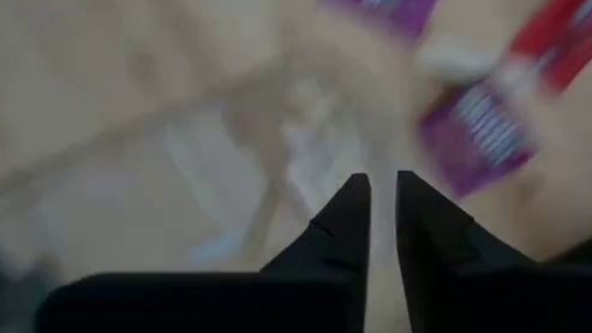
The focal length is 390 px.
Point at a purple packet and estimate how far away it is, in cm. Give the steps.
Location: (476, 140)
Opposite edges: (448, 94), (500, 177)
Size in pixels = √((500 − 448)² + (177 − 94)²) = 98 px
True size ≈ 6.7 cm
Depth = focal length × true size ÷ size in pixels = 390 × 6.7 ÷ 98 = 26.7 cm
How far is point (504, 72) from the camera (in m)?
0.27
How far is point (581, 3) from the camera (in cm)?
25.8
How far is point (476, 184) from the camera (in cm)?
26.5
